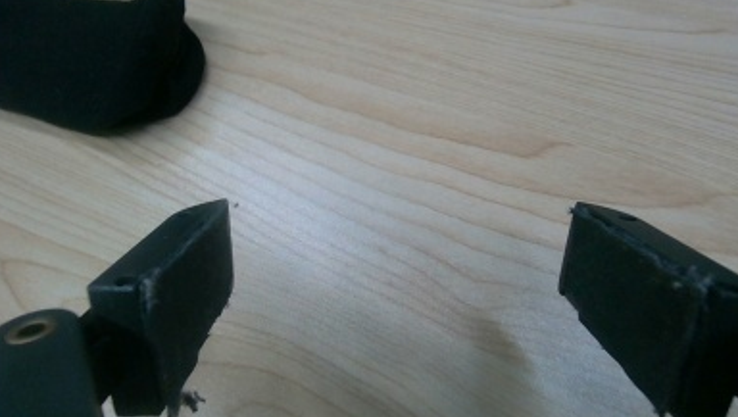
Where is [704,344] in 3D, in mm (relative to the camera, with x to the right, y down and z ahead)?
(50, 21, 64)

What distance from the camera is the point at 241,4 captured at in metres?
0.220

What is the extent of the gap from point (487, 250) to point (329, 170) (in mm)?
63

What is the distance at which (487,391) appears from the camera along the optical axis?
11.3 cm

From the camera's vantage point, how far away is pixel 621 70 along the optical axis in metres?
0.179

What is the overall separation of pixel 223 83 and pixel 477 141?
0.374 feet

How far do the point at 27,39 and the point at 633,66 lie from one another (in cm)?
28.0

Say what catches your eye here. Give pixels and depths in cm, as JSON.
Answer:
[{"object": "sock", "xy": [66, 54], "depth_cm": 18.9}]

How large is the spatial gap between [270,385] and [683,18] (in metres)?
0.235

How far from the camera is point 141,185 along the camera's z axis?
15.5 centimetres

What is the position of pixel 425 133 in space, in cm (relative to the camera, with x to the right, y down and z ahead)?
(2.2, -2.9, 16.4)

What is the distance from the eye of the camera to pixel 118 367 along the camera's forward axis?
0.064 meters

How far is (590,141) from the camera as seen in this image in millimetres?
159

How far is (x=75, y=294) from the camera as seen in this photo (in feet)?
0.430

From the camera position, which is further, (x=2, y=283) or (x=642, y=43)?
(x=642, y=43)

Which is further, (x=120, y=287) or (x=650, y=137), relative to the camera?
(x=650, y=137)

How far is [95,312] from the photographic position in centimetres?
6.2
